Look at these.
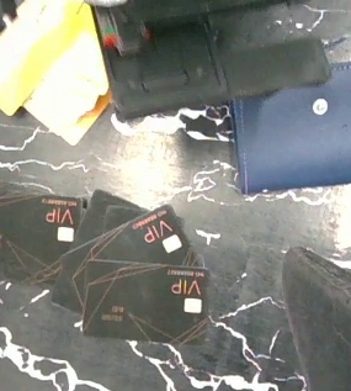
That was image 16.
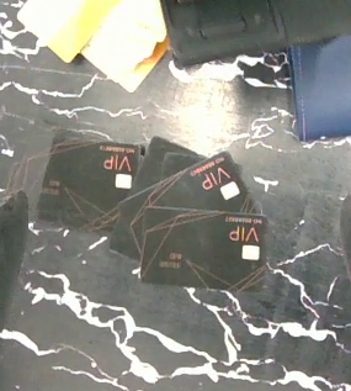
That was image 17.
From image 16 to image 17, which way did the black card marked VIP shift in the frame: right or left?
Right.
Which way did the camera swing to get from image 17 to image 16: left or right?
Right.
